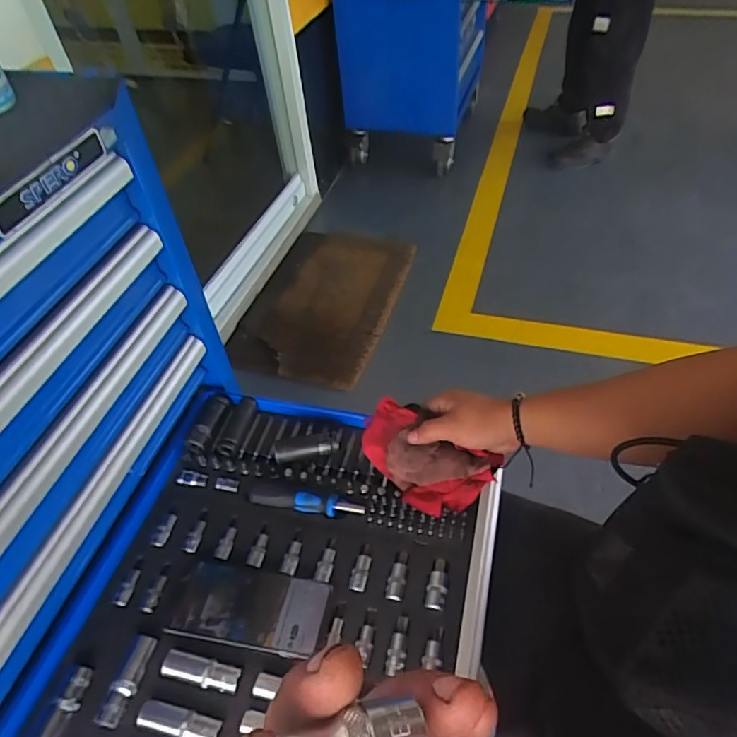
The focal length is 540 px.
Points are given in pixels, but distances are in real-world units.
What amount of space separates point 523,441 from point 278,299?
4.440 ft

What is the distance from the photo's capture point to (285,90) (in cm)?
218.2

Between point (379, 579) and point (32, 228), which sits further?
point (379, 579)

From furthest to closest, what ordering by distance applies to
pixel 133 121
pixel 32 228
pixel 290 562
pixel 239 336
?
pixel 239 336 → pixel 290 562 → pixel 133 121 → pixel 32 228

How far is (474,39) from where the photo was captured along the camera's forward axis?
225.1cm

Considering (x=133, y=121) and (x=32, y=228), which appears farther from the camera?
(x=133, y=121)

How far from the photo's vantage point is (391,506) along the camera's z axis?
61.0 cm

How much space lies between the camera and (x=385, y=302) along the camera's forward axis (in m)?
1.725

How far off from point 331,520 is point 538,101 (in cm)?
231.4

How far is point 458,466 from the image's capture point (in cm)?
60.2

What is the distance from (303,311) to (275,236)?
325 millimetres

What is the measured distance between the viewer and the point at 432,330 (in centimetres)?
163.9

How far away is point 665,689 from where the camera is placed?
20.4cm

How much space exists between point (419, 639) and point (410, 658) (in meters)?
0.020

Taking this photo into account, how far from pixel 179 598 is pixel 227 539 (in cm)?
7.6

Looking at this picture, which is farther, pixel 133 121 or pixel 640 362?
pixel 640 362

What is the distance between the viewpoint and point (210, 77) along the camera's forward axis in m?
2.553

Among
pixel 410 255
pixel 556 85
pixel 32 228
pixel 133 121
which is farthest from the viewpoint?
pixel 556 85

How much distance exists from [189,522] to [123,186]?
0.373m

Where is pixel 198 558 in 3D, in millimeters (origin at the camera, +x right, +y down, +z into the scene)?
(-186, 208, 594)

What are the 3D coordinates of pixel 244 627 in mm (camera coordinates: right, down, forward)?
(-123, 256, 534)

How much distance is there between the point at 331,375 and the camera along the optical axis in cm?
150.6

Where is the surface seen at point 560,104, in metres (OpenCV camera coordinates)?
(0.792, -1.088, 2.220)
